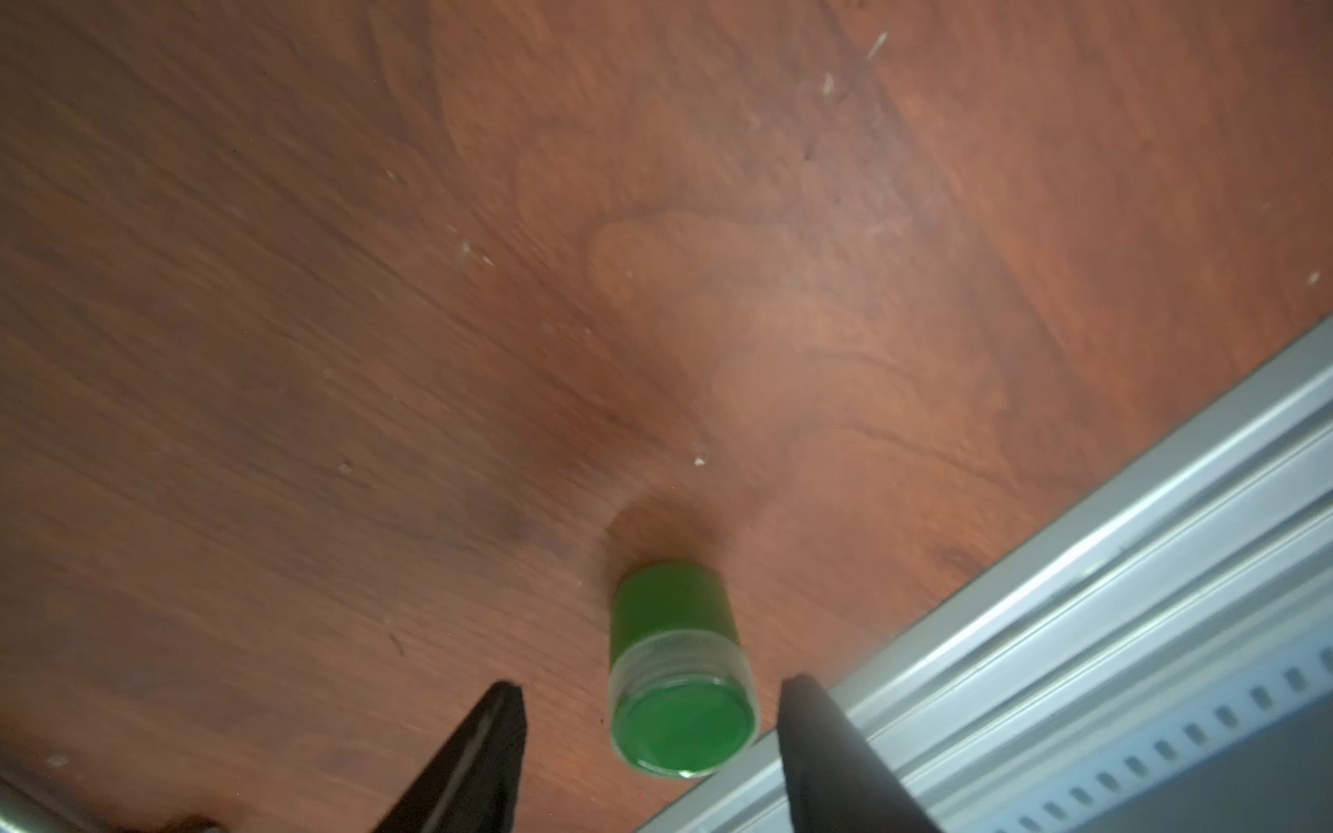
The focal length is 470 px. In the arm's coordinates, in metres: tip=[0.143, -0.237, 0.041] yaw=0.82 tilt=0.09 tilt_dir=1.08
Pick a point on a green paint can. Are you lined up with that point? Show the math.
Green paint can: at (678, 671)
Where the gripper would land: (654, 653)
Gap right in the image ≈ 0.005 m
Gap up in the image ≈ -0.001 m
Image right, in the arm's axes = (cos(yaw), sin(yaw)) = (cos(0.82), sin(0.82)) = (0.682, 0.731)
Image up, in the arm's axes = (-sin(yaw), cos(yaw)) = (-0.731, 0.682)
Move = gap right · image right + gap up · image up = 0.005 · (0.682, 0.731) + (-0.001) · (-0.731, 0.682) = (0.004, 0.003) m
Target = tip + move = (0.143, -0.237) + (0.004, 0.003) = (0.147, -0.234) m
Distance to move = √(0.004² + 0.003²) = 0.005 m
Lined up (within 0.02 m)? 0.005 < 0.02, so yes
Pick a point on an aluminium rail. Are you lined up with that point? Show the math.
Aluminium rail: at (1083, 576)
Where the gripper would land: (654, 653)
Gap right in the image ≈ 0.130 m
Gap up in the image ≈ -0.013 m (measured parallel to the ground, though from here the point appears above the landing spot)
Image right, in the arm's axes = (cos(yaw), sin(yaw)) = (cos(0.82), sin(0.82)) = (0.682, 0.731)
Image up, in the arm's axes = (-sin(yaw), cos(yaw)) = (-0.731, 0.682)
Move = gap right · image right + gap up · image up = 0.130 · (0.682, 0.731) + (-0.013) · (-0.731, 0.682) = (0.098, 0.086) m
Target = tip + move = (0.143, -0.237) + (0.098, 0.086) = (0.241, -0.151) m
Distance to move = √(0.098² + 0.086²) = 0.130 m
Lined up (within 0.02 m)? 0.130 ≥ 0.02, so no
